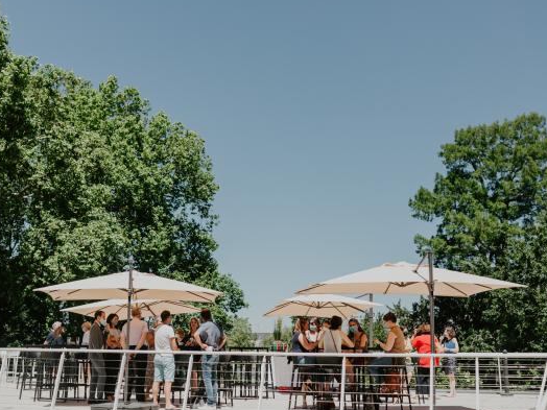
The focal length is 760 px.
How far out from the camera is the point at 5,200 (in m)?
31.5

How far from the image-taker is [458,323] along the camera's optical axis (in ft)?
140

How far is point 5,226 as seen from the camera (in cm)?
3590

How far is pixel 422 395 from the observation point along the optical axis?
16379mm

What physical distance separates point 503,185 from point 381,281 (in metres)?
32.6

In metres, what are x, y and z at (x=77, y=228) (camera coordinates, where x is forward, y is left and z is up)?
(32.80, 8.48, -1.04)

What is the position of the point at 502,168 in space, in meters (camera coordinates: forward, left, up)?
(44.16, -13.20, 2.11)

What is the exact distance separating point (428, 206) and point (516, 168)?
539 centimetres

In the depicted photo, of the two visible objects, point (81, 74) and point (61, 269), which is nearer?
point (61, 269)

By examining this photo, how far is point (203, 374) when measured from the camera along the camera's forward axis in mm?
14255

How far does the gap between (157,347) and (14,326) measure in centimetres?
2794

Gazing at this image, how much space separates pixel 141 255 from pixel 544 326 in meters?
19.6

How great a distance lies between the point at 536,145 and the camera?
43.6m

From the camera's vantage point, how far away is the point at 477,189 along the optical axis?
4432cm

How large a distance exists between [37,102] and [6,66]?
2.00 m

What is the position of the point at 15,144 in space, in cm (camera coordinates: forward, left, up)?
(2918, 997, 234)

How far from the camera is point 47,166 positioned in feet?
106

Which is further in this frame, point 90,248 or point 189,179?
point 189,179

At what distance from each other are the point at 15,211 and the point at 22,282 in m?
3.73

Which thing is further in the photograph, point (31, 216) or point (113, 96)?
point (113, 96)

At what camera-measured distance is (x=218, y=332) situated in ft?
49.8
